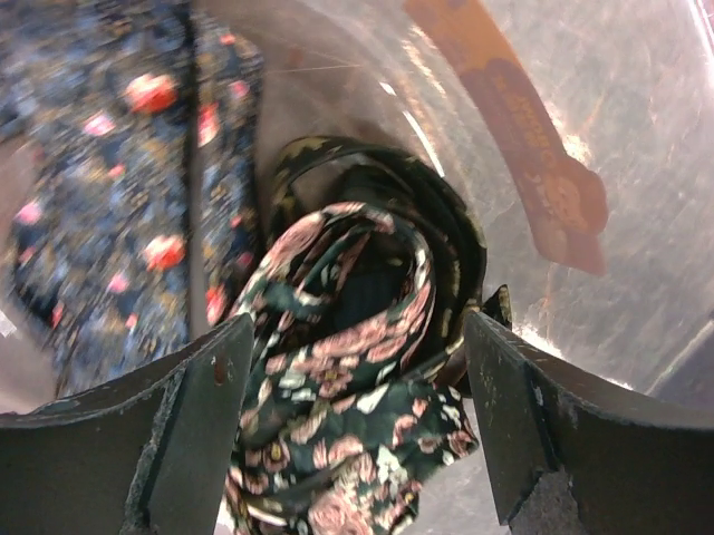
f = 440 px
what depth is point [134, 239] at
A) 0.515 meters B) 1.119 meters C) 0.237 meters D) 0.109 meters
C
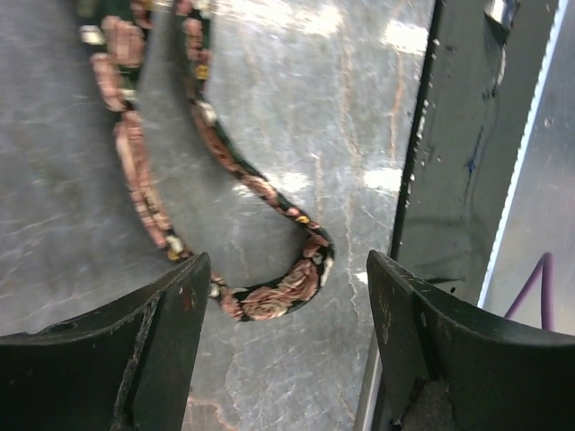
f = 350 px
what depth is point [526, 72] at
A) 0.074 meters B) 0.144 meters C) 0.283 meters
C
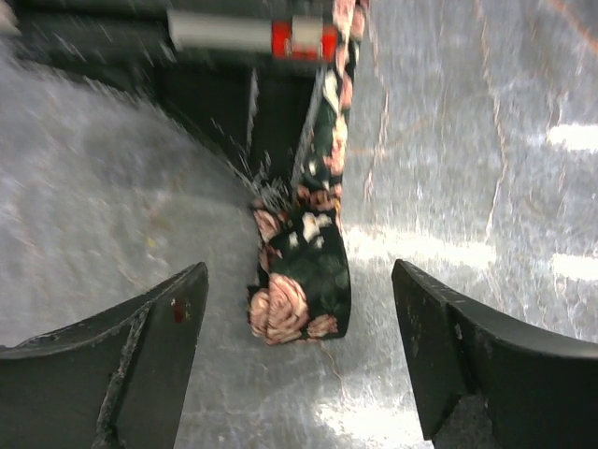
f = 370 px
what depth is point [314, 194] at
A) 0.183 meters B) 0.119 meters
A
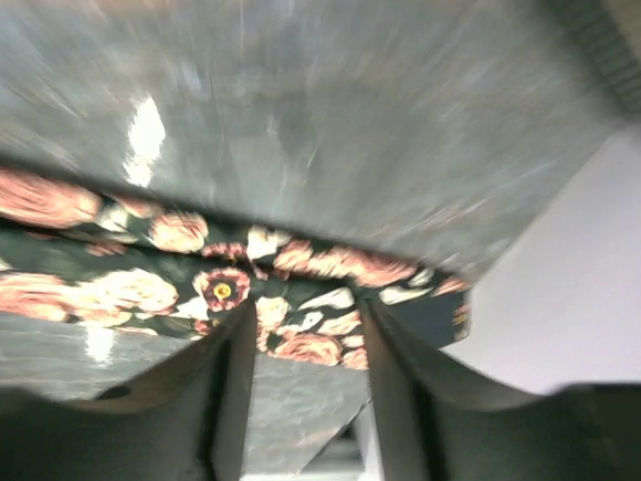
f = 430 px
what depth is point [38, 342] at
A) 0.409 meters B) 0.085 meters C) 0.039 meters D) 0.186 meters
D
